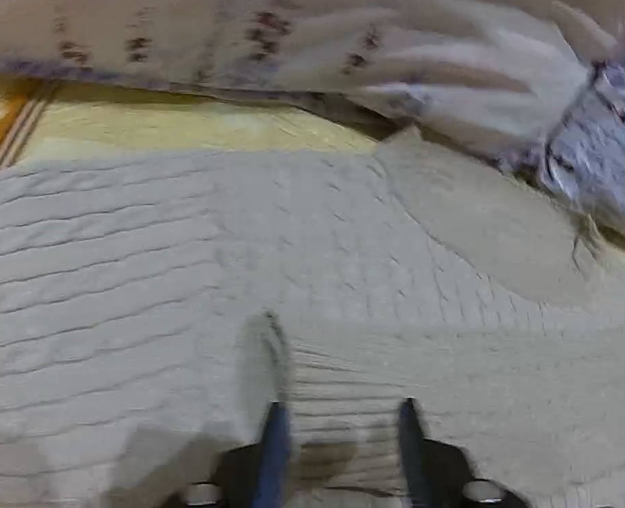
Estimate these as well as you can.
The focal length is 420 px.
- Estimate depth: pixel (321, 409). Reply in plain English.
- The camera's distance to pixel (321, 409) comes out to 162 mm.
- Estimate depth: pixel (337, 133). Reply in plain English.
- The camera's distance to pixel (337, 133) comes out to 247 mm.
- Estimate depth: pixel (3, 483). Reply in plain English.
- The camera's distance to pixel (3, 483) comes out to 104 mm.
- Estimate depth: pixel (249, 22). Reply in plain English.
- The camera's distance to pixel (249, 22) comes out to 185 mm.
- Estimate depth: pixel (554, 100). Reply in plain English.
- The camera's distance to pixel (554, 100) comes out to 245 mm.
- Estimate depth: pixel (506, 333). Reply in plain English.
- The camera's distance to pixel (506, 333) comes out to 224 mm.
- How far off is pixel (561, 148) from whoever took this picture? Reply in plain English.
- In this image, the depth of pixel (561, 148) is roughly 290 mm.
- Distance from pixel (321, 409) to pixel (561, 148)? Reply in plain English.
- Taking depth into account, pixel (561, 148) and pixel (321, 409) are 277 mm apart.
